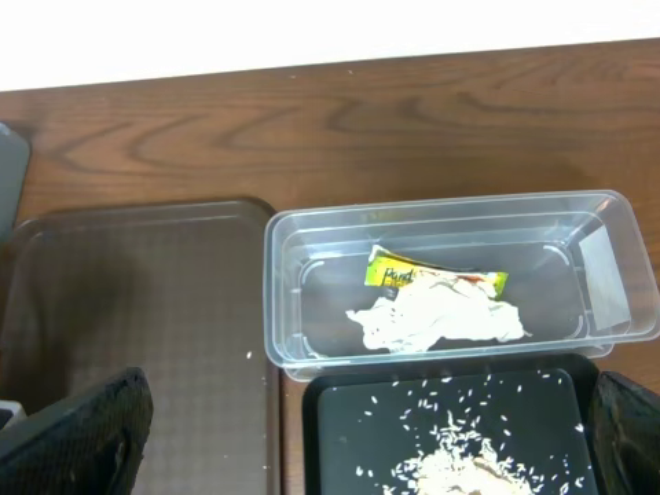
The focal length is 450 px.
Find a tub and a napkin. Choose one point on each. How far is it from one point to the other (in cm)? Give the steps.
Tub: at (616, 226), depth ~ 39.7 cm
Napkin: at (437, 321), depth ~ 42.9 cm
Gap in the image plane ~ 17.9 cm
Depth gap = 42.9 - 39.7 = 3.2 cm
Total distance = sqrt(gap in the image plane**2 + depth gap**2) = sqrt(17.9**2 + 3.2**2) = 18.2 cm
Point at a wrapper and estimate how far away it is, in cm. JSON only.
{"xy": [431, 275], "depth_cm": 44.2}
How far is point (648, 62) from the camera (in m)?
0.574
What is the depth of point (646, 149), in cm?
52.8
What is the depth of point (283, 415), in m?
0.424
